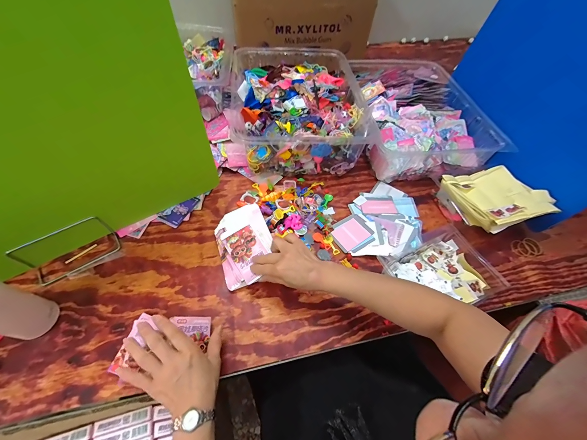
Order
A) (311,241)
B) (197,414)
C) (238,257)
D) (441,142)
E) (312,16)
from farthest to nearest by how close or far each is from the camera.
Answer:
(312,16), (441,142), (311,241), (238,257), (197,414)

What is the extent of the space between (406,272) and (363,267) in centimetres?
8.8

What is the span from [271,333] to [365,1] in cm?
107.0

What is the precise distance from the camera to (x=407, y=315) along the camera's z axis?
1.242ft

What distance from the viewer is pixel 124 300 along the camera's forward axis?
0.484 m

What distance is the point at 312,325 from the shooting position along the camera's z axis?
1.574 feet

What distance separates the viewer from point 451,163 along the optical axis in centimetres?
65.2

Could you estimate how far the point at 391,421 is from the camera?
0.425m

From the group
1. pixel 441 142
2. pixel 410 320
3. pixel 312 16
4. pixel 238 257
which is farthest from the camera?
pixel 312 16

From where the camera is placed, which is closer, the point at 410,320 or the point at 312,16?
the point at 410,320

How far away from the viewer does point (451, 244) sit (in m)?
0.558

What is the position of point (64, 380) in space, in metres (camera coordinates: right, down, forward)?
(-0.377, 0.265, 0.412)

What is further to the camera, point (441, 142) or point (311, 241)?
point (441, 142)

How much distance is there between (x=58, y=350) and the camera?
0.432m

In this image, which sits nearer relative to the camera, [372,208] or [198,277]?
[198,277]

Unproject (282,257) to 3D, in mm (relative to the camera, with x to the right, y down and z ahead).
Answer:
(-19, 65, 430)

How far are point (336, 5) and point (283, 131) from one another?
0.604 metres

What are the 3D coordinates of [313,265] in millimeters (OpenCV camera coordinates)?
(34, 79, 432)

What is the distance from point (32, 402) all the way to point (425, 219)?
2.727 feet

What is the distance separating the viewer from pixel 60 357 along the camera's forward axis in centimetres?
42.7

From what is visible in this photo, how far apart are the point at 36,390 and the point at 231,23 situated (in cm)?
114.3

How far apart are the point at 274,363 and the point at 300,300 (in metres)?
0.120

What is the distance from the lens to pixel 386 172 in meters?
0.667
